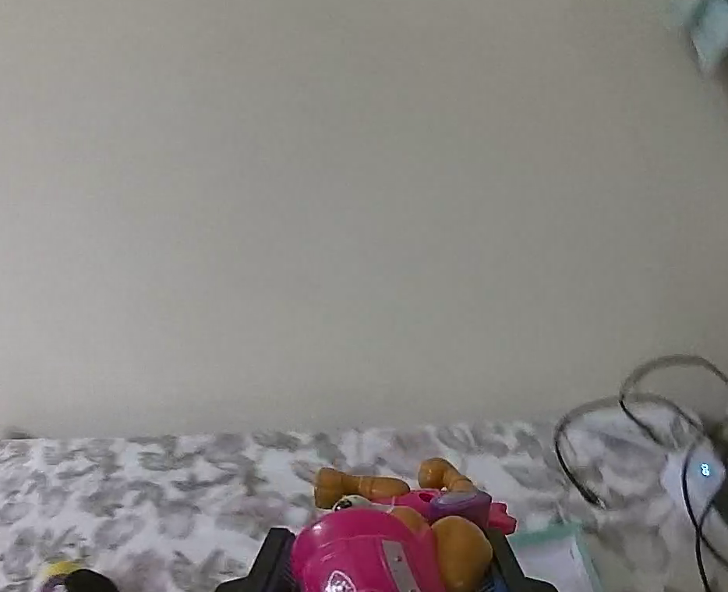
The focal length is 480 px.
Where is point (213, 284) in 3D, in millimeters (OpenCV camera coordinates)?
(-158, -17, 495)

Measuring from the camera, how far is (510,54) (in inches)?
14.39

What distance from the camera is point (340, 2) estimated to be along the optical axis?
0.365m

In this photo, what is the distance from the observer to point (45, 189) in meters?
0.472

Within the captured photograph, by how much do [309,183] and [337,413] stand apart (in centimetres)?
25.4

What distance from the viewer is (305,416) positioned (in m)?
0.534

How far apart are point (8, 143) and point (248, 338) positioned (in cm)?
40.2

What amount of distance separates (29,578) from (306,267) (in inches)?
17.74

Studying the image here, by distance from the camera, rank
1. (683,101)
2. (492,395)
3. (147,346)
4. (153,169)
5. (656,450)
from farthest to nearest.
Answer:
(147,346) → (492,395) → (153,169) → (656,450) → (683,101)

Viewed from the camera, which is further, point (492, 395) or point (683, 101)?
point (492, 395)

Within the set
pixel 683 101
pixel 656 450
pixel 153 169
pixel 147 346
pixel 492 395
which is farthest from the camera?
pixel 147 346

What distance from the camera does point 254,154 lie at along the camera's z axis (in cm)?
43.6

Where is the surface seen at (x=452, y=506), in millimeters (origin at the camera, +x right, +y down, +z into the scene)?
(23, 53, 112)

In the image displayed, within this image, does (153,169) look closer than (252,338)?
Yes

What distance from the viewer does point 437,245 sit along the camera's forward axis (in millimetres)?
447

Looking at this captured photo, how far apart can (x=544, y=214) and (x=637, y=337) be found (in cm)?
17.0

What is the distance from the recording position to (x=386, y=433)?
0.479m

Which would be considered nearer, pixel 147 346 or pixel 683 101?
pixel 683 101

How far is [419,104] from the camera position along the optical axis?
398 millimetres

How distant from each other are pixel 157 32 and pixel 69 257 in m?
0.284

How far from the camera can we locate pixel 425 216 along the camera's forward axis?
17.27 inches

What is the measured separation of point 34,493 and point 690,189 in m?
0.830

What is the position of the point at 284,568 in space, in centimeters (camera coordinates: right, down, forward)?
(-1.8, 5.8, 9.0)
